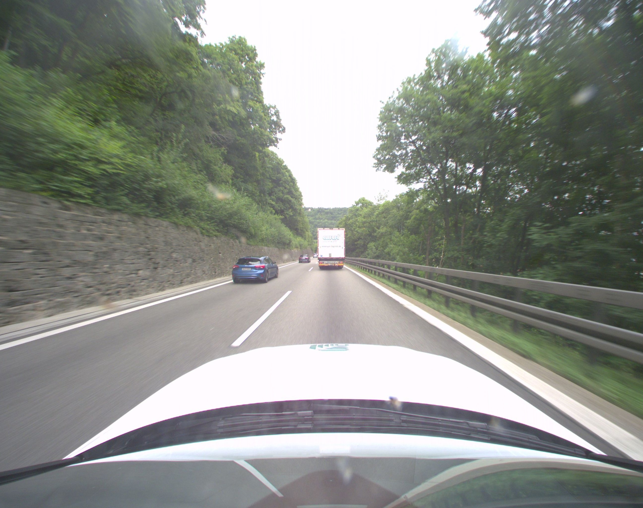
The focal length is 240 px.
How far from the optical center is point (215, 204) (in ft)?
62.8

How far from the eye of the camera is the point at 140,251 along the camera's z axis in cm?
902

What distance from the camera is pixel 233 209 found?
18.7 meters

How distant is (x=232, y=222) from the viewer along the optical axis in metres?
18.4

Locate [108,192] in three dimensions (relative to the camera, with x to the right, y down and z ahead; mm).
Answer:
(-7501, -2063, 8307)

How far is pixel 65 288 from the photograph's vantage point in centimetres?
620

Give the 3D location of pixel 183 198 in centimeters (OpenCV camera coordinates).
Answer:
(-726, -274, 1227)

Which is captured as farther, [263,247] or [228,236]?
[263,247]

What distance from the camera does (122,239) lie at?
8.37 meters

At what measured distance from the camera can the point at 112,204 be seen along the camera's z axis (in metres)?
8.35

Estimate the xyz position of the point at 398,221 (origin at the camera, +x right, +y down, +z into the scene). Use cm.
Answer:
(1269, -544, 4237)

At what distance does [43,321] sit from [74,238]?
2415 millimetres

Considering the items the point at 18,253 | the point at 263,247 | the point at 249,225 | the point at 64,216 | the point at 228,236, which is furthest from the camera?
the point at 263,247

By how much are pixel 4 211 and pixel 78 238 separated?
5.04 feet

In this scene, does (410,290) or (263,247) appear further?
(263,247)

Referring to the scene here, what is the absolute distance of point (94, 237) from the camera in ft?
24.0

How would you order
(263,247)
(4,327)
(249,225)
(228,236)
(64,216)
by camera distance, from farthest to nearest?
1. (263,247)
2. (249,225)
3. (228,236)
4. (64,216)
5. (4,327)

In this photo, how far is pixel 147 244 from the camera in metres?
9.53

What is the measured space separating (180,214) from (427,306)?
40.3 feet

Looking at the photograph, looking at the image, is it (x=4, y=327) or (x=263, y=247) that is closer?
(x=4, y=327)

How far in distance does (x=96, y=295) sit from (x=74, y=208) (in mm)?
2577

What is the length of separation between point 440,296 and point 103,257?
36.1 ft

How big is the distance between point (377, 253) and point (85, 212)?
4369cm
